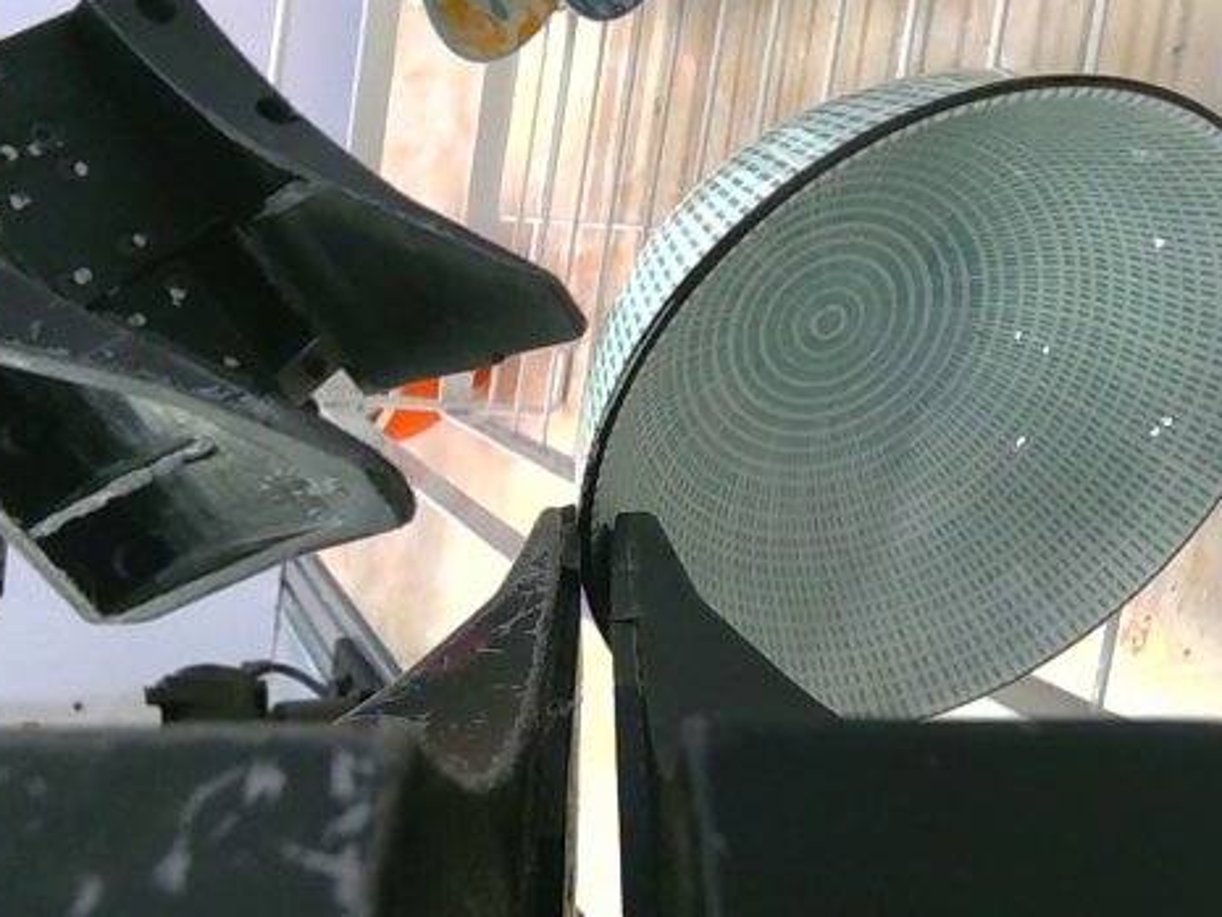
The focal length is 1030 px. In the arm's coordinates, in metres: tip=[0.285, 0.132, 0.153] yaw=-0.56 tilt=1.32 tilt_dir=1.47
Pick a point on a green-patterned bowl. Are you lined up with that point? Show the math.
Green-patterned bowl: at (942, 363)
Where the gripper would land if it went straight down: (931, 529)
Error right in the image: about 0.009 m
Error up in the image: about 0.028 m
Image right, in the arm's axes = (cos(yaw), sin(yaw)) = (cos(-0.56), sin(-0.56)) = (0.847, -0.531)
Image up, in the arm's axes = (-sin(yaw), cos(yaw)) = (0.531, 0.847)
Move = error right * image right + error up * image up = 0.009 * (0.847, -0.531) + 0.028 * (0.531, 0.847) = (0.022, 0.019) m
New position = tip + move = (0.285, 0.132) + (0.022, 0.019) = (0.307, 0.151) m
Distance to move = sqrt(0.022^2 + 0.019^2) = 0.029 m
Lined up (within 0.02 m)? 0.029 >= 0.02, so no
